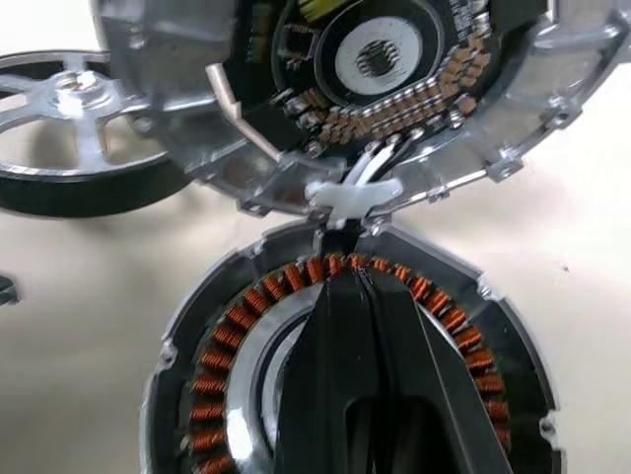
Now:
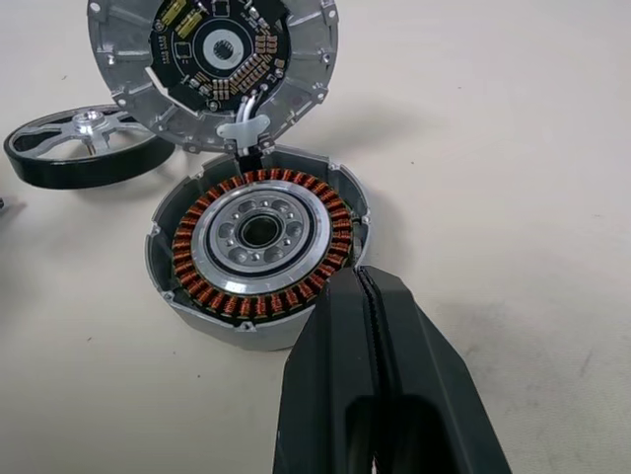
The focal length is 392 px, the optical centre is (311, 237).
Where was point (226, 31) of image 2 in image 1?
[402, 23]
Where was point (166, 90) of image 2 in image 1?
[236, 109]
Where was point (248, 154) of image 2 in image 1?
[343, 229]
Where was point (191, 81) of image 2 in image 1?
[290, 102]
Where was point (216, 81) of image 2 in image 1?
[337, 110]
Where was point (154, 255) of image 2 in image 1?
[156, 409]
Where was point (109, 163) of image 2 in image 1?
[100, 184]
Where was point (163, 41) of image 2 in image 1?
[260, 16]
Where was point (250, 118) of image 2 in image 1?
[373, 180]
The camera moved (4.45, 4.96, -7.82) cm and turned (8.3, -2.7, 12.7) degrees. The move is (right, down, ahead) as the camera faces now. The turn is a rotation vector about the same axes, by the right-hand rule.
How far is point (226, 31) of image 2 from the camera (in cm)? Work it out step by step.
Same point in image 1: (402, 23)
Lens distortion: small
With the camera's turn undone = (402, 23) rotated by (-8.3, 2.7, -12.7) degrees = (374, 74)
Shift in x = 374 - 226 = 148 px
Pixels from centre = 374 - 311 = 63 px
Depth = (focal length * move right - pixels from centre * move ahead) / shift = (392 * 4.45 - 63 * (-7.82)) / 148 = (1744.4 - (-492.66)) / 148 = 2237.06 / 148 = 15.1 cm
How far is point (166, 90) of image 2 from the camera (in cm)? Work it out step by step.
Same point in image 1: (236, 109)
Lens distortion: small
With the camera's turn undone = (236, 109) rotated by (-8.3, 2.7, -12.7) degrees = (238, 186)
Shift in y = 186 - 90 = 96 px
Pixels from centre = 186 - 237 = -51 px
Depth = (focal length * move down - pixels from centre * move ahead) / shift = (392 * 4.96 - (-51) * (-7.82)) / 96 = (1944.32 - 398.82) / 96 = 1545.5 / 96 = 16.1 cm
